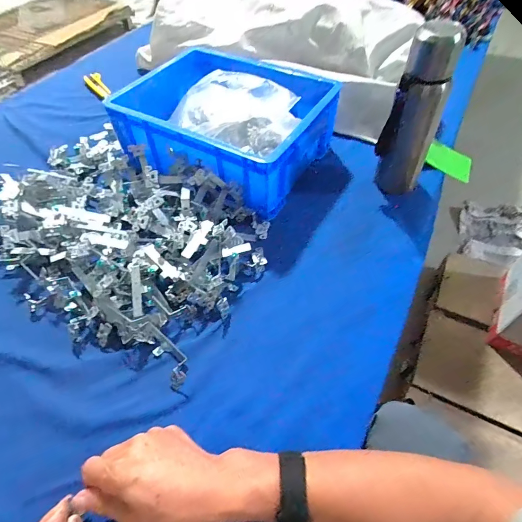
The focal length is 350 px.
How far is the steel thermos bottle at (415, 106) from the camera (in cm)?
52.3
